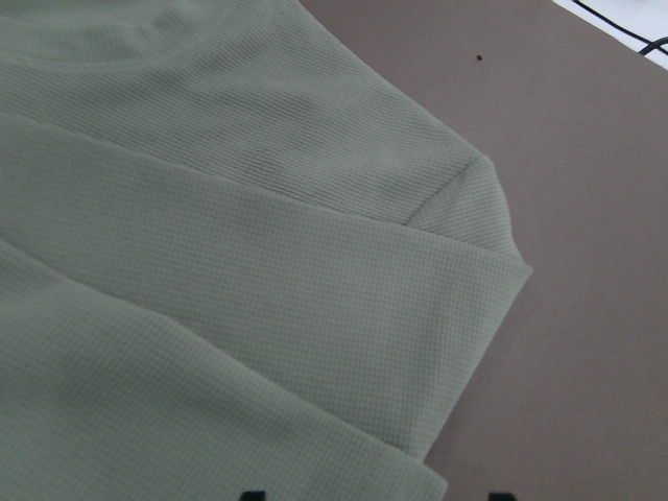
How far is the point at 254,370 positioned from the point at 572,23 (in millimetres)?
291

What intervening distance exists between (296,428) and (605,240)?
18.5cm

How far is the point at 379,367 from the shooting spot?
7.42 inches

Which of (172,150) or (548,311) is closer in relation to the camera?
(172,150)

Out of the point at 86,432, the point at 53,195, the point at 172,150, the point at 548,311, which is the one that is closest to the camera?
the point at 86,432

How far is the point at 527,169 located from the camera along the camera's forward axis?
254mm

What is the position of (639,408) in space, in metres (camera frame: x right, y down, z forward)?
(0.139, 0.073, 0.220)

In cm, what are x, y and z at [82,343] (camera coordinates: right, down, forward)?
(-8.7, 3.3, 16.7)

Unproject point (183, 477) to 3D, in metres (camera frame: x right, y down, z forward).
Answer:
(-0.051, 0.076, 0.161)

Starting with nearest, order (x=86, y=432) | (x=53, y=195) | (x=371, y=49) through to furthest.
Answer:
(x=86, y=432)
(x=53, y=195)
(x=371, y=49)

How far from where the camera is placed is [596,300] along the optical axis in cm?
23.6

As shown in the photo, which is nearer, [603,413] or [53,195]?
[53,195]

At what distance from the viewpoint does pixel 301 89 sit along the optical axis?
0.230 metres

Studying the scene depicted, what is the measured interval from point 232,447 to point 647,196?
25.4 cm

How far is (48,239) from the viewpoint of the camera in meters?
0.176

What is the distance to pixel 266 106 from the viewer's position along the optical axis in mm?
221

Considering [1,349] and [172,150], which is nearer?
[1,349]

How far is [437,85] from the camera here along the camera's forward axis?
258 millimetres

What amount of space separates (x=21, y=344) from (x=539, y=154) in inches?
9.86

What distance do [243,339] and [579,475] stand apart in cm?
15.1

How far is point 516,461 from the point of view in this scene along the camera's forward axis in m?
0.196

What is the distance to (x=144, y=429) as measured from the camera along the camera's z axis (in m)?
0.163

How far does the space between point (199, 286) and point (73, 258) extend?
0.151 feet
